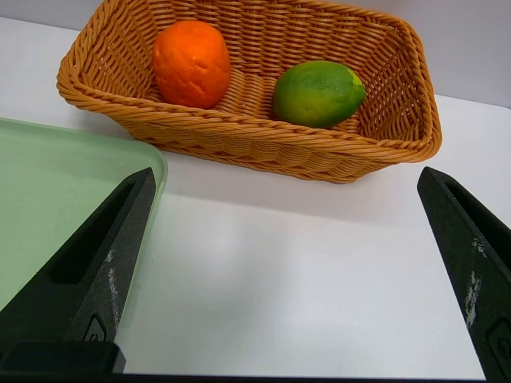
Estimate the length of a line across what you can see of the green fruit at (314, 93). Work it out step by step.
True span: about 8.2 cm
Edges: (275, 86), (362, 102)
Apparent span = sqrt((362 - 275)^2 + (102 - 86)^2) = 88 px
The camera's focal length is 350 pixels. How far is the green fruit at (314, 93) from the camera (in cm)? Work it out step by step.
Depth = focal length * true span / apparent span = 350 * 8.2 / 88 = 32.6 cm
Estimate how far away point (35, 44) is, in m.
0.413
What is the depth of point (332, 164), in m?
0.298
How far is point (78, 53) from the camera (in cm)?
26.7
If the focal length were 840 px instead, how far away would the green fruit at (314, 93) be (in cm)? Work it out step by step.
Depth = focal length * true span / apparent span = 840 * 8.2 / 88 = 78.3 cm
